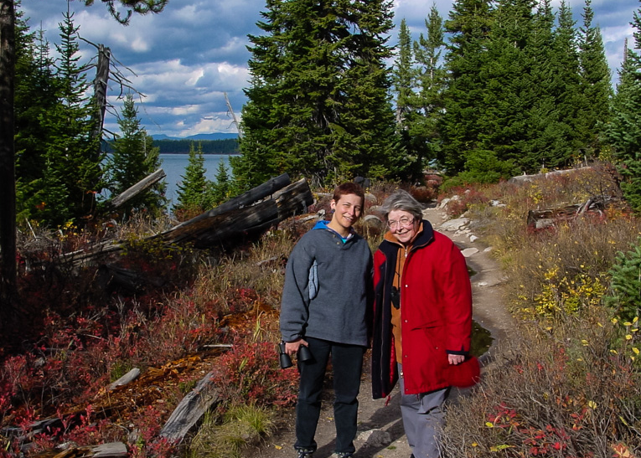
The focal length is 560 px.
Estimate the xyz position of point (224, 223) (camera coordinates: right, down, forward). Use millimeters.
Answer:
(-1605, -94, 9316)

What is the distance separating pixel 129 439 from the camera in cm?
393

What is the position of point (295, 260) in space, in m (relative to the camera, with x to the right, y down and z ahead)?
(-0.18, 0.23, 3.98)

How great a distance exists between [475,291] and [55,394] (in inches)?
269

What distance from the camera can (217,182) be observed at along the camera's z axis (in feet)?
97.0

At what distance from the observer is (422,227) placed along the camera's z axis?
371 centimetres

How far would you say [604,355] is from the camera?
3676 millimetres

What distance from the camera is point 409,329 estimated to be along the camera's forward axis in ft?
12.0

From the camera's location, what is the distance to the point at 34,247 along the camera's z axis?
8745 millimetres

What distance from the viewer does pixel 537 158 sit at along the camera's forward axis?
23.7 m

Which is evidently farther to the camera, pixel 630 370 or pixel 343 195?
pixel 343 195

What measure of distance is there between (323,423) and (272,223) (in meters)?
5.21

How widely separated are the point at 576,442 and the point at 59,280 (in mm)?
5960

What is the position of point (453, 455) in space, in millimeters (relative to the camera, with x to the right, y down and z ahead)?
(800, 1358, 3299)

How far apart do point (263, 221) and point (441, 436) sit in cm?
652

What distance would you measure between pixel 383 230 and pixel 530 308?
240 inches

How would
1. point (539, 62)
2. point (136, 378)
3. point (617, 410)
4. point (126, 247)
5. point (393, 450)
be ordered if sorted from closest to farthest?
point (617, 410) → point (393, 450) → point (136, 378) → point (126, 247) → point (539, 62)

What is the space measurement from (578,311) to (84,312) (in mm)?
5583

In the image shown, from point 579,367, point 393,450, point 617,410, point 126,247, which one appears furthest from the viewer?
point 126,247

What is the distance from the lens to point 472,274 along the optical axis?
35.7 feet

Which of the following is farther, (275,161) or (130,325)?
(275,161)

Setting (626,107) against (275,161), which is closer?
(626,107)

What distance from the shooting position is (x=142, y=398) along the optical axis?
195 inches
